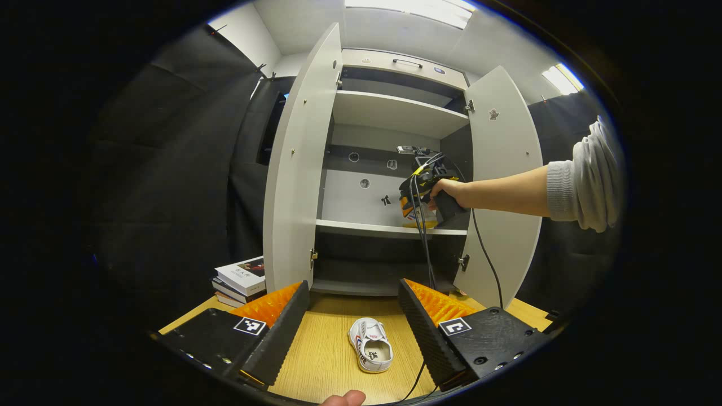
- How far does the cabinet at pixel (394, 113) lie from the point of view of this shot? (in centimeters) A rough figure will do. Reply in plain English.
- 55 centimeters or so.
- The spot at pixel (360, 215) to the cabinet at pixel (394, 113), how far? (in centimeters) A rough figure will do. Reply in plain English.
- approx 46 centimeters
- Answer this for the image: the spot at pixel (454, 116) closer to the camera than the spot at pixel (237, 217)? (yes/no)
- yes
